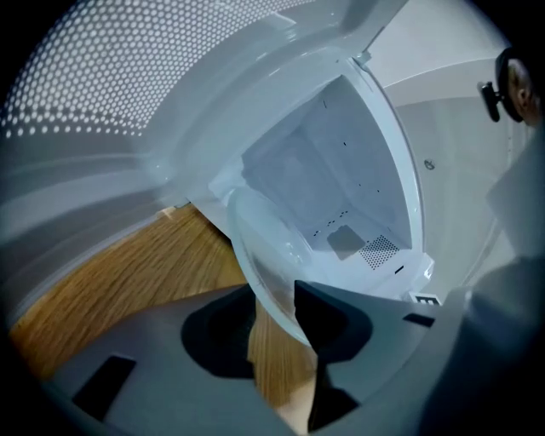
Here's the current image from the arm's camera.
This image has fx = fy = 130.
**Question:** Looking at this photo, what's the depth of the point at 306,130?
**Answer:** 26.0 centimeters

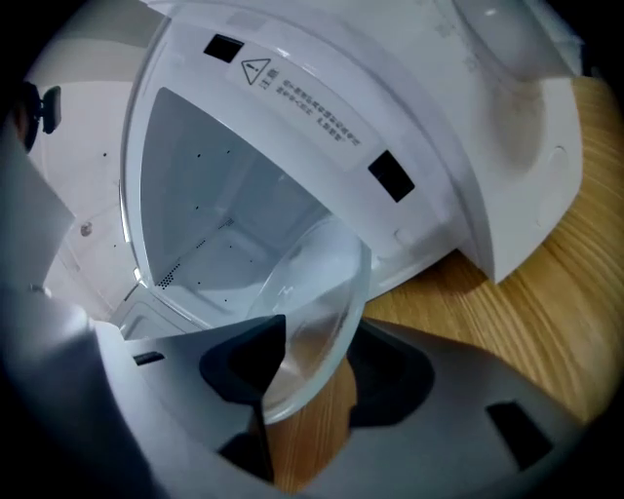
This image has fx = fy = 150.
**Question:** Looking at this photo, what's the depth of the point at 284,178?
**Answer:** 29.4 centimeters

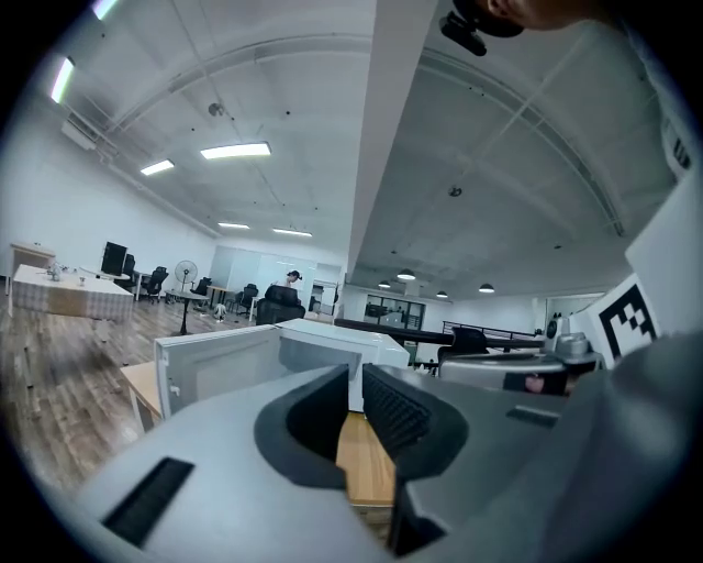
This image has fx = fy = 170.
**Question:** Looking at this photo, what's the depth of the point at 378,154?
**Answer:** 98.2 centimeters

